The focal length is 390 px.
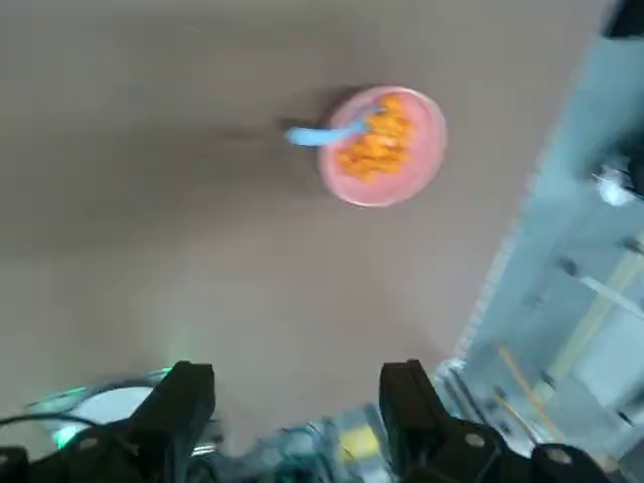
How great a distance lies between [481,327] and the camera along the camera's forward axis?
2431 millimetres

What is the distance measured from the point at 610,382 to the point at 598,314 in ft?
1.310

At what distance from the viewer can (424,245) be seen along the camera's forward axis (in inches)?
23.86

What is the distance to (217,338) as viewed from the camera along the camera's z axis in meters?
0.590

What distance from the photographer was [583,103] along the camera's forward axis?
1625 millimetres

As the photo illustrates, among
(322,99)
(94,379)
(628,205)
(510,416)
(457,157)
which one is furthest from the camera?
(510,416)

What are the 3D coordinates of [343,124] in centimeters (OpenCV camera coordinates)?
(1.9, -12.2, 38.9)

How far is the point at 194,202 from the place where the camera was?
17.48 inches

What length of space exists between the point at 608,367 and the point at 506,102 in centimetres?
243.7

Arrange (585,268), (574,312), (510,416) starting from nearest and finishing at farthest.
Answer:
(585,268) < (574,312) < (510,416)

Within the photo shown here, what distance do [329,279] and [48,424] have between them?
477mm

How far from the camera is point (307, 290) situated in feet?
1.926

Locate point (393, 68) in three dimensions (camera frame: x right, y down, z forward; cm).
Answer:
(7.5, -19.2, 42.1)

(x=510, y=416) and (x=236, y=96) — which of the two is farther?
(x=510, y=416)

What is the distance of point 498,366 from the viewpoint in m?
2.824

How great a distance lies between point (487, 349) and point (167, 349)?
2.504 m

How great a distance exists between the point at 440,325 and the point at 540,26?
519 millimetres

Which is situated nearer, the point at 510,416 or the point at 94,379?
the point at 94,379

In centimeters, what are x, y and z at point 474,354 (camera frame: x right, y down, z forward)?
(100.4, 73.3, 260.7)

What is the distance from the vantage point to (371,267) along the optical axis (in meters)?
0.600

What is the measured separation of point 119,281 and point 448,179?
450 millimetres

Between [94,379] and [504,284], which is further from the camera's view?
[504,284]

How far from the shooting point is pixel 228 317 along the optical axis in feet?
1.872
